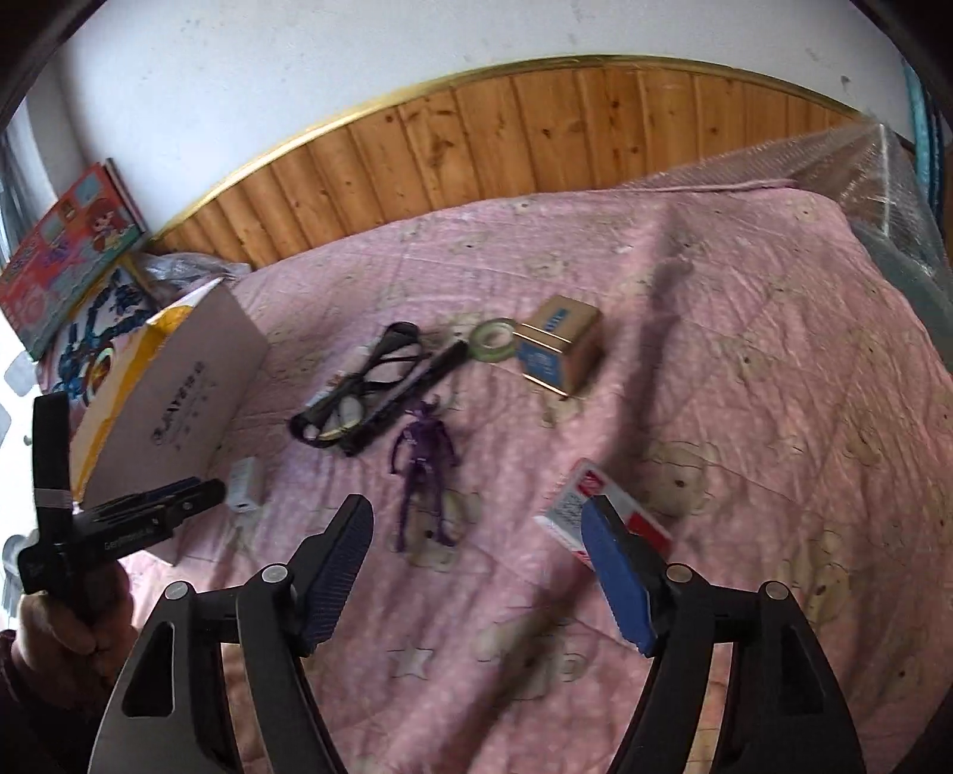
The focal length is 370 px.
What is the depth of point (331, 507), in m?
0.25
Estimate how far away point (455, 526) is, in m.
0.22
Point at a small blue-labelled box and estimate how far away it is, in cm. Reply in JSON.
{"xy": [560, 342], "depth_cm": 23.2}
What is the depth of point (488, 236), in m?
0.46
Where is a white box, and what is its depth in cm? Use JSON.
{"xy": [167, 431], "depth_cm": 26.1}
